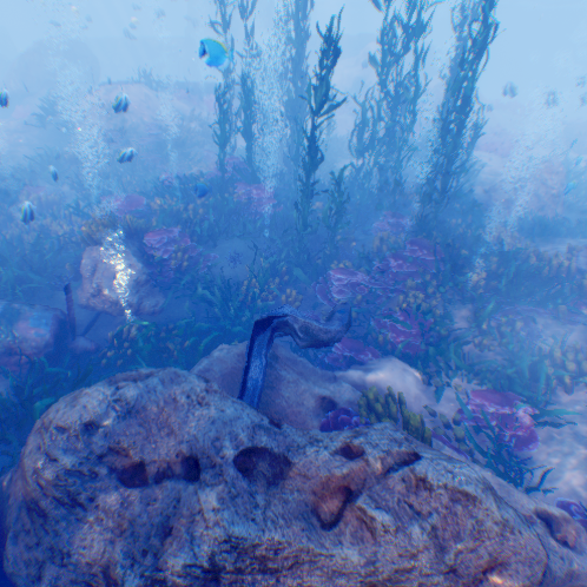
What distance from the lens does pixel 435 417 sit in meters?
7.41

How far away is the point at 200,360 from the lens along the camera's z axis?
737cm

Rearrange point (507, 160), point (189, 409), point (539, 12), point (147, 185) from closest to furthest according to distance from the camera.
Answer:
point (189, 409)
point (147, 185)
point (507, 160)
point (539, 12)

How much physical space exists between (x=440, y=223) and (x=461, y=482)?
33.3 ft

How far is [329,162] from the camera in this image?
19.2 metres

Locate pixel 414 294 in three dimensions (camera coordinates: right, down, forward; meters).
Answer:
(2.90, 0.01, 9.40)

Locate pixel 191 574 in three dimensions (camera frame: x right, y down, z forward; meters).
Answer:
(-0.99, 2.71, 3.60)

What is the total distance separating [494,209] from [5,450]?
17.9 m

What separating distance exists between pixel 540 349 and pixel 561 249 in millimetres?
5650

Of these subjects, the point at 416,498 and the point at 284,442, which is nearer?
the point at 416,498

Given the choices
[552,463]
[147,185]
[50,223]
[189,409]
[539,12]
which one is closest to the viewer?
[189,409]

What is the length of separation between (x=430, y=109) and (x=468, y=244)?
20327 millimetres

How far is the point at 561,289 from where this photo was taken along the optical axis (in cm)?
877

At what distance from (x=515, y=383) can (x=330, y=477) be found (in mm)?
4894

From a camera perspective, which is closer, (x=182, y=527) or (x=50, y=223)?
(x=182, y=527)

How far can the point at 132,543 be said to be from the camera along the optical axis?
12.8 feet

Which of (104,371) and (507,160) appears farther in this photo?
(507,160)

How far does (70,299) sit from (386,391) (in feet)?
21.5

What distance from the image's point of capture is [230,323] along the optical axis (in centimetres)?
949

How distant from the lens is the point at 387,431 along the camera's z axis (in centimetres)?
446

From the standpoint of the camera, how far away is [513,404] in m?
6.88

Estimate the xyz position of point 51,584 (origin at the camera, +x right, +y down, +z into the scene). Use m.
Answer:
(-2.64, 3.15, 3.95)

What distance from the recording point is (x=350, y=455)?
4.19m
